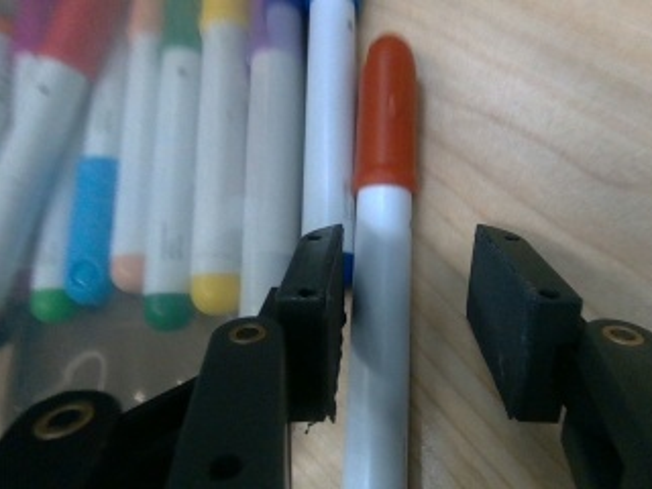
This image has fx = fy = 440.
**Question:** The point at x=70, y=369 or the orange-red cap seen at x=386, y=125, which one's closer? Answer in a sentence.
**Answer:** Weighing the orange-red cap seen at x=386, y=125 against the point at x=70, y=369 for camera distance, the nearer is the orange-red cap seen at x=386, y=125.

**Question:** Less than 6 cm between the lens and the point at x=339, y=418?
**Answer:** no

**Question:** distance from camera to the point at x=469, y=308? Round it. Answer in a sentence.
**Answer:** The estimated depth of the point at x=469, y=308 from the camera is 11 cm.

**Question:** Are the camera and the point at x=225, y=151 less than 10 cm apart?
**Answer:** no

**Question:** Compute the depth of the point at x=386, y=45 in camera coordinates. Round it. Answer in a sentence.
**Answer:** By my estimate, the point at x=386, y=45 is 12 cm from the camera.

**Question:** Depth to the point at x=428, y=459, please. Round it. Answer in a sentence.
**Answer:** The z-distance from the camera to the point at x=428, y=459 is 11 cm.

